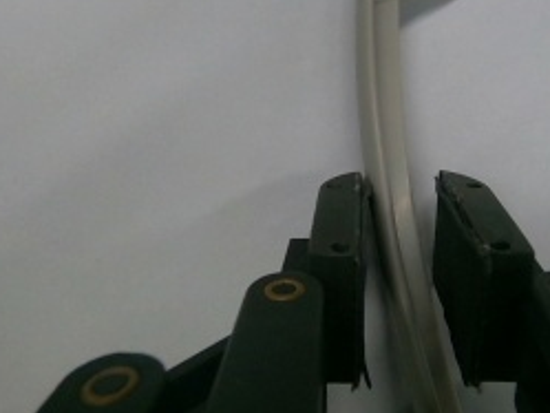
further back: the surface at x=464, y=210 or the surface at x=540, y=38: The surface at x=540, y=38
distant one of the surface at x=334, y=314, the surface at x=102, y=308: The surface at x=102, y=308
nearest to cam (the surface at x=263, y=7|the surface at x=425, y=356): The surface at x=425, y=356
